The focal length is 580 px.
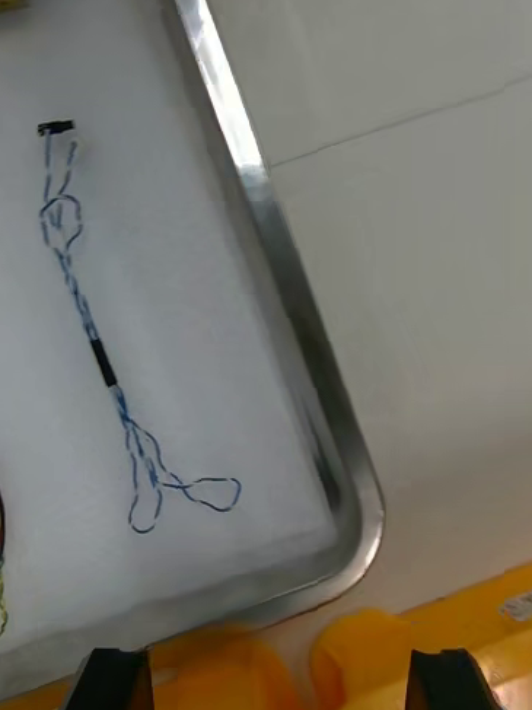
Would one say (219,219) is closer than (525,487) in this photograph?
Yes

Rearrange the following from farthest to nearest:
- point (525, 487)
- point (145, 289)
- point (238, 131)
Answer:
point (525, 487), point (145, 289), point (238, 131)

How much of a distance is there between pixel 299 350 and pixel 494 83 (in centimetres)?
14.7

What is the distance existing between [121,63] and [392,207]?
0.126 metres

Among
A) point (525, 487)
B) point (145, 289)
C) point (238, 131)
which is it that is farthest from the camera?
point (525, 487)

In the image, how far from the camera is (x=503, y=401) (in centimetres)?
26.1

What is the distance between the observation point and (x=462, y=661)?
0.309ft

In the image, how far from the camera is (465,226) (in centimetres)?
25.5

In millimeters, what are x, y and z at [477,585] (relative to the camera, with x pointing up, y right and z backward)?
(-109, 100, -264)

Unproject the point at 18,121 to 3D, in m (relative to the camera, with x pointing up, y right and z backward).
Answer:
(0.093, -0.099, -0.237)

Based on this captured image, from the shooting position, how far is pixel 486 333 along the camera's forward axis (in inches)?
10.18

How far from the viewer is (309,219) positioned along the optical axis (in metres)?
0.250

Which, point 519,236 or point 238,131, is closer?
point 238,131

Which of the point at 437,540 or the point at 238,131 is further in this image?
the point at 437,540

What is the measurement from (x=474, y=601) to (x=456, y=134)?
208mm

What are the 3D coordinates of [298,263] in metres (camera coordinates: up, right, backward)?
(0.035, 0.013, -0.225)

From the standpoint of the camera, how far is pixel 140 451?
0.813ft

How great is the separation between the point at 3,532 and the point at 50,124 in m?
0.171

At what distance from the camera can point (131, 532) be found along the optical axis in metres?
0.250

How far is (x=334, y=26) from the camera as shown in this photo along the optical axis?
0.805 feet

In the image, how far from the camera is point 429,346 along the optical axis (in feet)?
0.843

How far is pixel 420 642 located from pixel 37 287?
217mm

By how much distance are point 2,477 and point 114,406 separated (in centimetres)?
5.7
